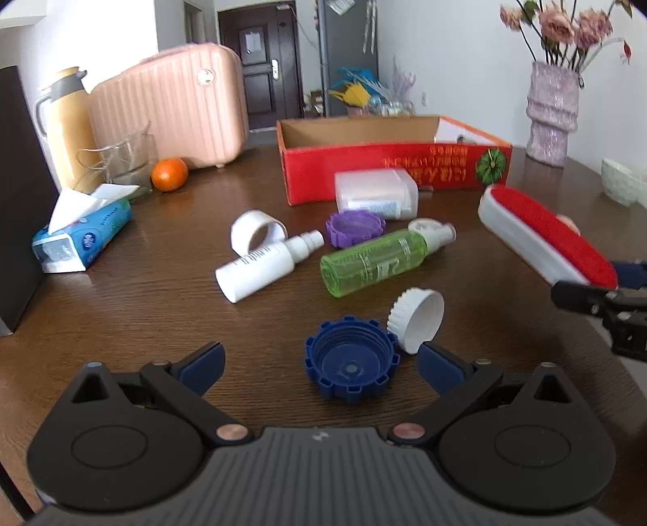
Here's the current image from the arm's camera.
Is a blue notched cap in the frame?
yes
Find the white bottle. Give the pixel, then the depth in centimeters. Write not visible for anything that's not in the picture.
267,267, 23.2 centimetres
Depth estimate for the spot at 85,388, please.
about 6.6 centimetres
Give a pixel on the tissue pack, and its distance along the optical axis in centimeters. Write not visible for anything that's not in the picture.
81,239, 27.2 centimetres
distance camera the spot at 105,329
about 21.1 centimetres
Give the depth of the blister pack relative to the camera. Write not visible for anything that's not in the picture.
not visible
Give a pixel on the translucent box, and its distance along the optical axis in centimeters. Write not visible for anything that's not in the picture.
376,194, 29.7 centimetres
